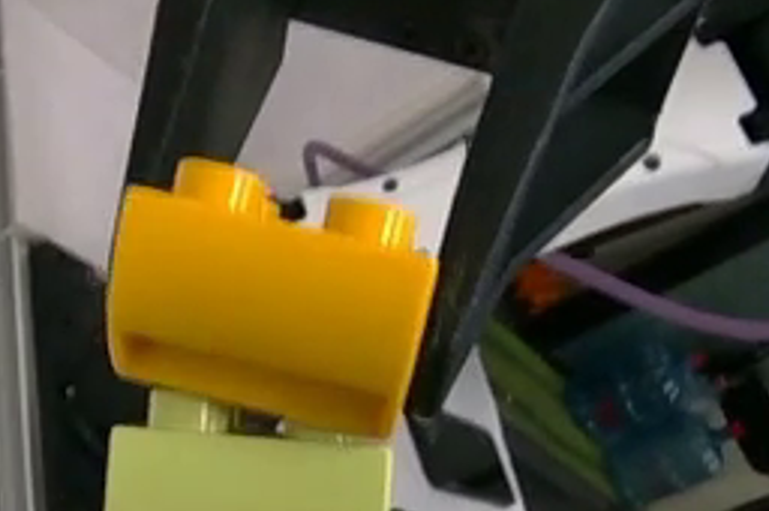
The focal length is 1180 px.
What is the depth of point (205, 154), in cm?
15.5
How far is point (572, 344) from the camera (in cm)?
465.6
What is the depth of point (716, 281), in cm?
452.5
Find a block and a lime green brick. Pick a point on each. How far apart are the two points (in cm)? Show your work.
Block: pixel (235, 305), depth ≈ 11.7 cm
Lime green brick: pixel (235, 509), depth ≈ 13.5 cm
Offset in the image plane ≈ 2.2 cm
Depth offset = 13.5 - 11.7 = 1.8 cm
Distance = √(offset in the image plane² + depth offset²) = √(2.2² + 1.8²) = 2.8 cm
